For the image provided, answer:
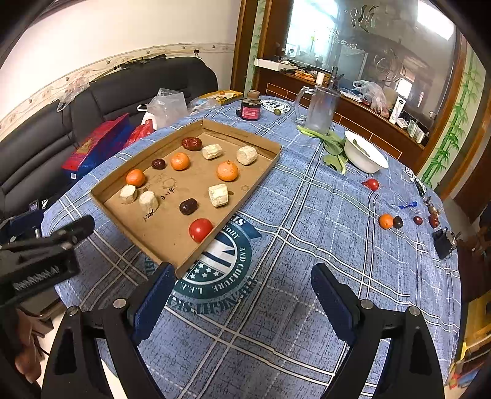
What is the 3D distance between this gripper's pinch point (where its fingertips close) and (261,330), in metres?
0.105

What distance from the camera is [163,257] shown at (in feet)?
0.707

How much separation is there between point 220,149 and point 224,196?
124 millimetres

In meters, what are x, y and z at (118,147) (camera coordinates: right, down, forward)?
(-0.531, -0.274, 0.644)

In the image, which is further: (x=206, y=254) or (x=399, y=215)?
(x=399, y=215)

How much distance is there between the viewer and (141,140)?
1.205 ft

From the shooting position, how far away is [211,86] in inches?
46.53

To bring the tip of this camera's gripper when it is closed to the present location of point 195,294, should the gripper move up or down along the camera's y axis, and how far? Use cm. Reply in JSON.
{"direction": "down", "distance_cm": 5.8}

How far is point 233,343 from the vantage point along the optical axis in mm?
162

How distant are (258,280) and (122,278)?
17.0cm

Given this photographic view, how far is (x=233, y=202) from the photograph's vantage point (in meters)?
0.288

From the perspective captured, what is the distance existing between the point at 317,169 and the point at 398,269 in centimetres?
26.7

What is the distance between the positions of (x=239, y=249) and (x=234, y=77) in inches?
61.17

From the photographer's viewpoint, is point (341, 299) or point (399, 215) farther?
point (399, 215)

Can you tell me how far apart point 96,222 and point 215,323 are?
0.228 m

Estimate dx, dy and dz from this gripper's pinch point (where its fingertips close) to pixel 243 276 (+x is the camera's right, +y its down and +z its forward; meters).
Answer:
(0.001, 0.041, 0.088)

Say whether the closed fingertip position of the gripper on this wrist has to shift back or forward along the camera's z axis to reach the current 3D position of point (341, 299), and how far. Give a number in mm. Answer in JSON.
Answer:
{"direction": "back", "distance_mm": 57}

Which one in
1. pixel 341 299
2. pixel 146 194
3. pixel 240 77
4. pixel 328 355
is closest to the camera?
pixel 341 299

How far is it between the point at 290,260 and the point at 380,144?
0.967 meters

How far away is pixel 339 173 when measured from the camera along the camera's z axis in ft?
1.182

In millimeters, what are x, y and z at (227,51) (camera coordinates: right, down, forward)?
(-132, -1435, 1240)

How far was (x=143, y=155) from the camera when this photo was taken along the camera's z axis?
30.2cm

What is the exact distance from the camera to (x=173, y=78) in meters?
0.947

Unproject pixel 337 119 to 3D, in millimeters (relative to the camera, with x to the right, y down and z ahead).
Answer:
(530, -514, 870)

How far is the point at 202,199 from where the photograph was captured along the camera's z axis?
0.285 m

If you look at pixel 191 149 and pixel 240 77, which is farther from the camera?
pixel 240 77

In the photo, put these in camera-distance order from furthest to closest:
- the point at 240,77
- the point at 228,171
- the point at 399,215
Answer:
the point at 240,77
the point at 399,215
the point at 228,171
